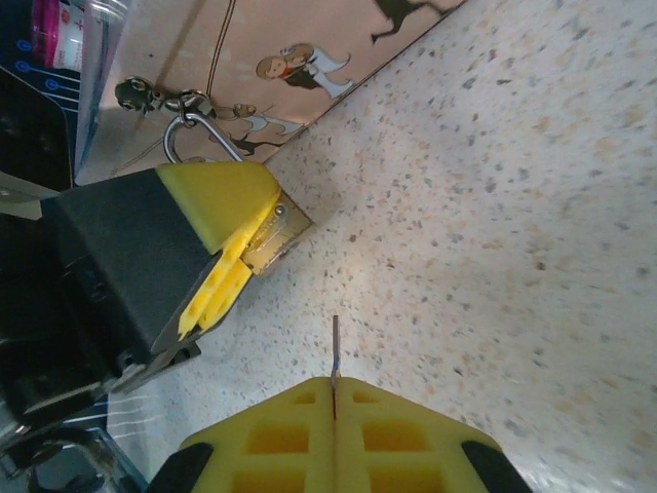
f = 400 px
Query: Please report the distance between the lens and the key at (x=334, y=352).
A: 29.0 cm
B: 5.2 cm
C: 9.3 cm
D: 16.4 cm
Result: D
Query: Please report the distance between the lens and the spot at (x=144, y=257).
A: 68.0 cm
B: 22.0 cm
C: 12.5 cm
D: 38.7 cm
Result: C
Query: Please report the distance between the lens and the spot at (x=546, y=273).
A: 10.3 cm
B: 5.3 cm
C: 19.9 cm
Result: A
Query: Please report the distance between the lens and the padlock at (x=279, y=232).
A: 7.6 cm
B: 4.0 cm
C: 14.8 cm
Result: C
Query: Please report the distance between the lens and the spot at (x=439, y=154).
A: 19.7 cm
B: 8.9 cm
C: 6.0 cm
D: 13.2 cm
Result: D
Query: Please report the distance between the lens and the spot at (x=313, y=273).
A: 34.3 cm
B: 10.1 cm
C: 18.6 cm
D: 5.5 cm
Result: C
